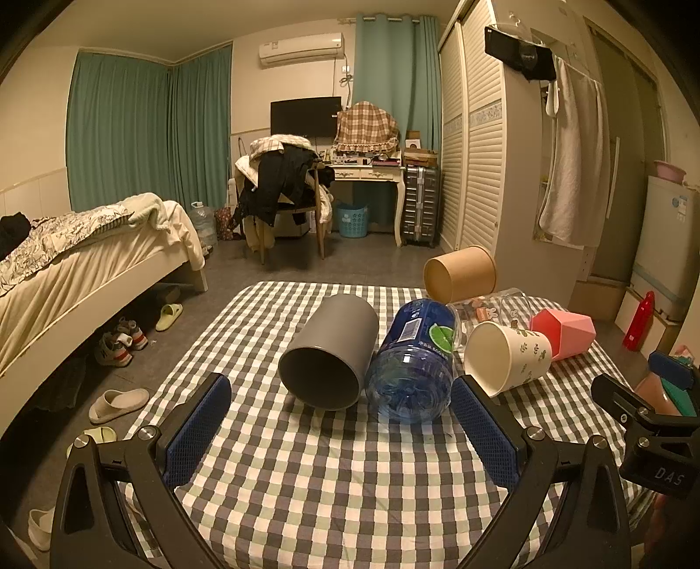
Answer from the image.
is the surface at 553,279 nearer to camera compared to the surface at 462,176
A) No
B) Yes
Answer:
B
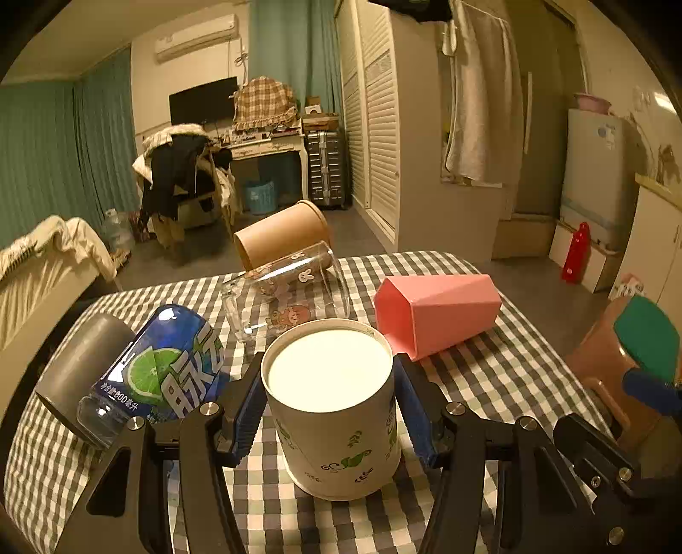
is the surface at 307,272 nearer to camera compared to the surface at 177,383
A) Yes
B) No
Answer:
B
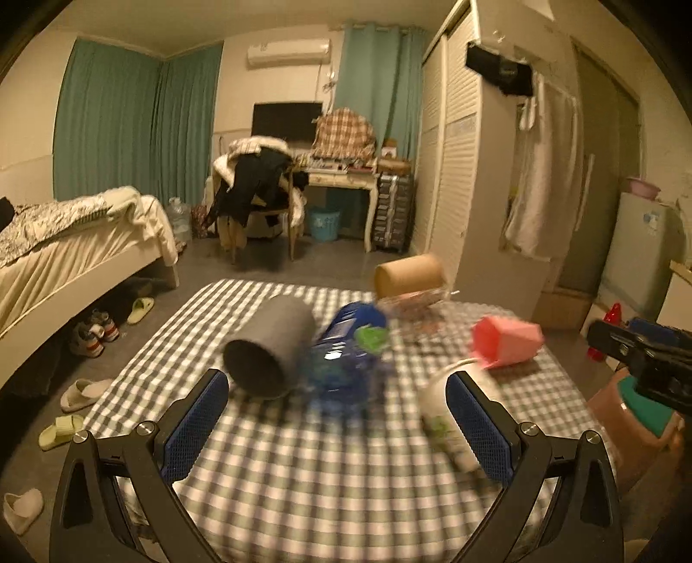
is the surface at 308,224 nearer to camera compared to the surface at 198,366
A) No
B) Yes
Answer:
A
